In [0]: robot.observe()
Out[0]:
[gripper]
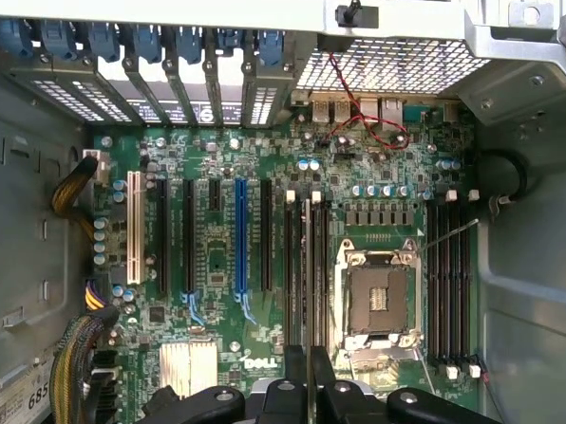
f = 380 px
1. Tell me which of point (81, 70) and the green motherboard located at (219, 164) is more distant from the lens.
the green motherboard located at (219, 164)
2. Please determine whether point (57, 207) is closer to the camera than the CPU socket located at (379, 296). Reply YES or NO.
YES
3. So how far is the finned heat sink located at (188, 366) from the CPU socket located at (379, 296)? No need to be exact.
about 0.17m
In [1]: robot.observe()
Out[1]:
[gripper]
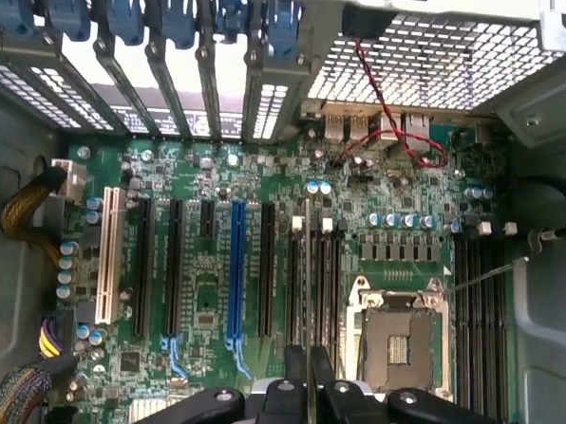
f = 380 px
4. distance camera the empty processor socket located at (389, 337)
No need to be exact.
about 0.26m
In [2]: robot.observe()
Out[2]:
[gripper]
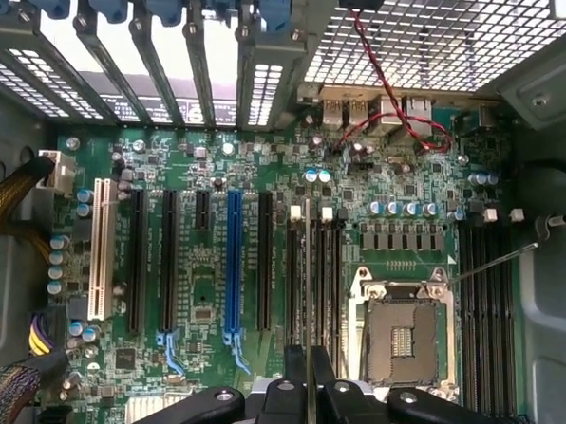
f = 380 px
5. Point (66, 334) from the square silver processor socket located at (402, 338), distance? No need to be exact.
about 0.22m
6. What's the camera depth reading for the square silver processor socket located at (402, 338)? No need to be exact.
about 0.26m
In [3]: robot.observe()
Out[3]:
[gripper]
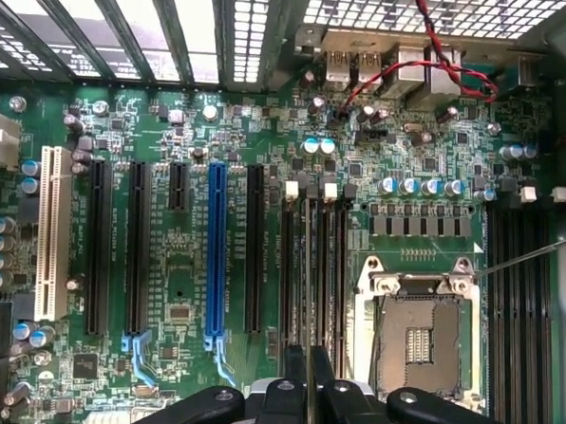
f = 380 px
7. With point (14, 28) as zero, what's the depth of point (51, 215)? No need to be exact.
about 0.04m
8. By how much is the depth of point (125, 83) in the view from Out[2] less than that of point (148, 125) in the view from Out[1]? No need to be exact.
0.05m
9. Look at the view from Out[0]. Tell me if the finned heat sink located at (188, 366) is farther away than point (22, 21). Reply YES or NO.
YES
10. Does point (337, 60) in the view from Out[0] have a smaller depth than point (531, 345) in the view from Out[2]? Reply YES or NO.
YES
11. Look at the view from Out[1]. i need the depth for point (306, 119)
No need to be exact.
about 0.26m
